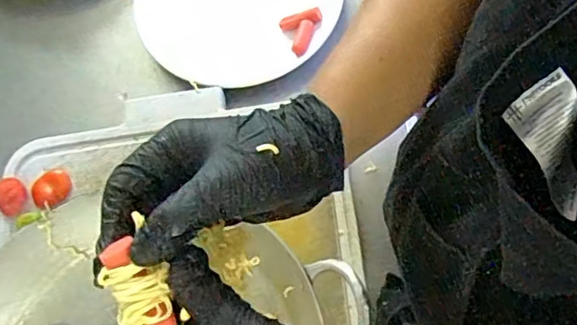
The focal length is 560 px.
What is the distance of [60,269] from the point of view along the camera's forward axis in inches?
21.55

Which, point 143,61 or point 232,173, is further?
point 143,61

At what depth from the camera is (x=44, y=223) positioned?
1.707 ft

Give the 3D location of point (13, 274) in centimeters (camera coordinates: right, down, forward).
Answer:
(-23.9, 9.6, 52.8)

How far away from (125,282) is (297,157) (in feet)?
0.33

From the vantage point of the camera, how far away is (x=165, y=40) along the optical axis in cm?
64.0

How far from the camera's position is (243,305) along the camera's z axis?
0.28m

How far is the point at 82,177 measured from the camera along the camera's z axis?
59.4 cm

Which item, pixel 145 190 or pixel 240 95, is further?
pixel 240 95

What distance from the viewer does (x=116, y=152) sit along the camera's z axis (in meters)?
0.59

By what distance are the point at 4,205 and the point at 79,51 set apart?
19.7 centimetres

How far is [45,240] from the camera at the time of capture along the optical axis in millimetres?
529

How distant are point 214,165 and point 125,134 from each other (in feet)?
1.11

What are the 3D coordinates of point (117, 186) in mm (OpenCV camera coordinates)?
(-86, 12, 299)

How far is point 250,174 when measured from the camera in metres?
0.28

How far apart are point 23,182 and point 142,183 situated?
0.35 m

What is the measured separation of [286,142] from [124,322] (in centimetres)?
11.5

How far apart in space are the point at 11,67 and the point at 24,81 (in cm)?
2.8

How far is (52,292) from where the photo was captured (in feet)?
1.79

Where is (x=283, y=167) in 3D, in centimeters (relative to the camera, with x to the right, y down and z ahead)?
(-0.2, 0.2, 29.1)

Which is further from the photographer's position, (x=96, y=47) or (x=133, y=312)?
(x=96, y=47)

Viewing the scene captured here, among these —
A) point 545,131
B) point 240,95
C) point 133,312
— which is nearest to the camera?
point 545,131

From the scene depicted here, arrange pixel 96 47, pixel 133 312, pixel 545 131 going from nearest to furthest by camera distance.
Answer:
pixel 545 131
pixel 133 312
pixel 96 47
